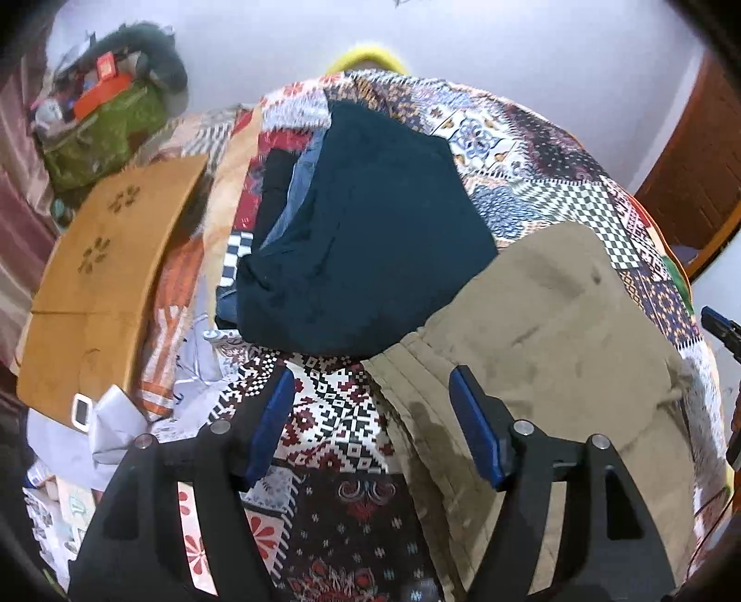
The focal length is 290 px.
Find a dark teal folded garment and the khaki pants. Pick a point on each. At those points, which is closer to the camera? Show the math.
Dark teal folded garment: at (371, 241), depth ≈ 26.0 cm
Khaki pants: at (556, 333), depth ≈ 17.2 cm
Comparison: 17.2 < 26.0
Closer to the camera: khaki pants
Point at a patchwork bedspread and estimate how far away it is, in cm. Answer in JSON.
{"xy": [343, 426], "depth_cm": 19.9}
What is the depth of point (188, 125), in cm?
55.8
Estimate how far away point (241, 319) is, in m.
0.213
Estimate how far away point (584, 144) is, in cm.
124.4
